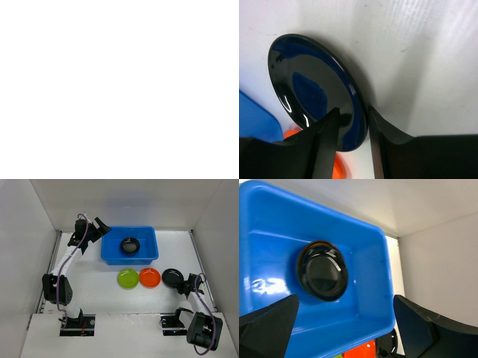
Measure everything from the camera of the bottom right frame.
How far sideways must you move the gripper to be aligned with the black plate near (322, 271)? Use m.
Approximately 0.075 metres left.
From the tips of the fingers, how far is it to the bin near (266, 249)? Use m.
approx 0.296 metres
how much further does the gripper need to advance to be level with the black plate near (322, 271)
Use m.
I'd say 0.200 metres.
